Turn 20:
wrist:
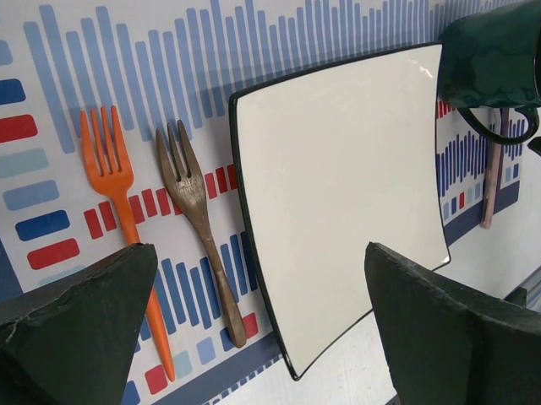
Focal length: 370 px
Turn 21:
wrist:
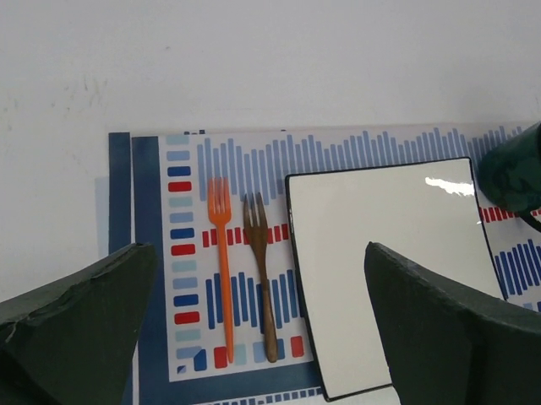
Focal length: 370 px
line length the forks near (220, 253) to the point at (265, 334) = 0.09m
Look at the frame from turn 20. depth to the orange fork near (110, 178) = 0.19m
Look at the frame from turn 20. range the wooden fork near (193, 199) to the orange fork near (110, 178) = 0.05m
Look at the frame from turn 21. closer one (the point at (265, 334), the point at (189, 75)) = the point at (265, 334)
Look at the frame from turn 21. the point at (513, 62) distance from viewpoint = 0.49m
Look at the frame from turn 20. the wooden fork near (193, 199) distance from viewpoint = 0.22m
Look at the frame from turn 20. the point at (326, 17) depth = 0.26m
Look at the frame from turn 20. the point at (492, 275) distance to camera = 0.52m
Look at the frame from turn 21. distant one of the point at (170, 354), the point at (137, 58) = the point at (137, 58)
